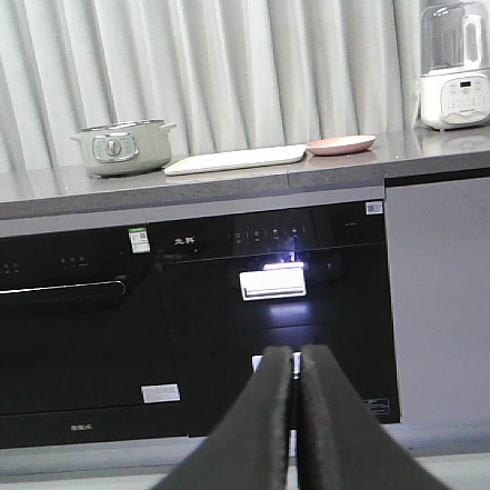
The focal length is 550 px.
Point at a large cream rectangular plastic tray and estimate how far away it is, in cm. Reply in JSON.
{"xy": [281, 155], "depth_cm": 154.1}
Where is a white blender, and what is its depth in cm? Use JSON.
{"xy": [457, 86], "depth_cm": 162.6}
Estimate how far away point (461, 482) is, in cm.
142.7
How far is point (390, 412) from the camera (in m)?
1.512
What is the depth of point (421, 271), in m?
1.372
